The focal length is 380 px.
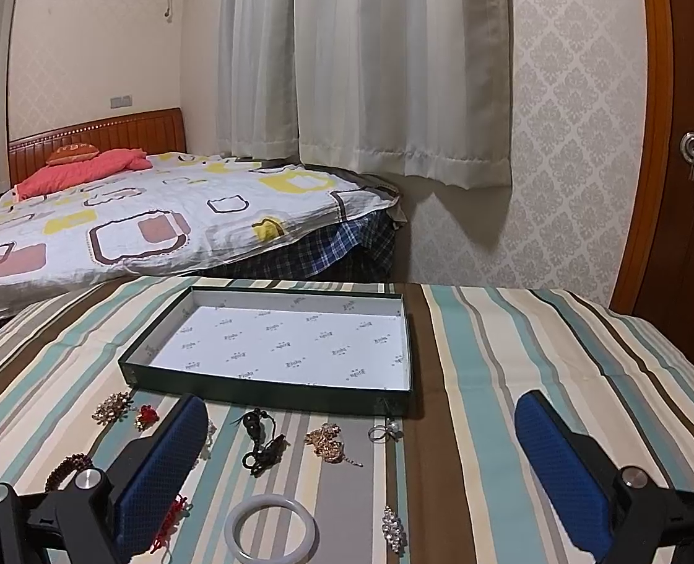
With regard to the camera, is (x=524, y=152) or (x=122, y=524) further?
(x=524, y=152)

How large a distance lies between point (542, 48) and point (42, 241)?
4.469ft

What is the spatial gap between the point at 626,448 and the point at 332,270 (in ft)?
2.99

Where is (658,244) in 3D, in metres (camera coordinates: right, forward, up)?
(0.727, 0.663, 0.095)

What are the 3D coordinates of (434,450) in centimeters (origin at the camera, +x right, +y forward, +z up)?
(8.1, 31.9, -15.5)

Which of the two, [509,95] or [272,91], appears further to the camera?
[272,91]

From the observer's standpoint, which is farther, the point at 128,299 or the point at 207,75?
the point at 207,75

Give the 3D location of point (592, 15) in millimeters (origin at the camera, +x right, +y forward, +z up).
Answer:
(574, 589, 641)

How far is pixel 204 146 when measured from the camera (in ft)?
7.95

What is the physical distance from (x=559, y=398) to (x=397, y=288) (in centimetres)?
35.0

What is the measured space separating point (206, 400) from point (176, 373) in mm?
45

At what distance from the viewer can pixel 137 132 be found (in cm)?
234.7

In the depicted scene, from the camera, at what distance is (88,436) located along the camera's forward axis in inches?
12.10

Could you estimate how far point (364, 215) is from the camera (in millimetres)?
1133

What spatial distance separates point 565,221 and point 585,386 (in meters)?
0.59

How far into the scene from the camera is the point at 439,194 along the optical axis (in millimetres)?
1107

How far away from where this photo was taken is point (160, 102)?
2.45 meters

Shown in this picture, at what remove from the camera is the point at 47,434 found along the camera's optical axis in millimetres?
296

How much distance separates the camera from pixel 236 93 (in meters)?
1.56

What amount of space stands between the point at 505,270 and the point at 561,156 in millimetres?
364

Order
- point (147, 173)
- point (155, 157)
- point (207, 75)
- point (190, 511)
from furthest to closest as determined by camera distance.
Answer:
1. point (155, 157)
2. point (207, 75)
3. point (147, 173)
4. point (190, 511)

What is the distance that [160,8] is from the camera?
2.11 meters

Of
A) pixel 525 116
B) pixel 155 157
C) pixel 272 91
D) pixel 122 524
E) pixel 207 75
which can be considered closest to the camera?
pixel 122 524
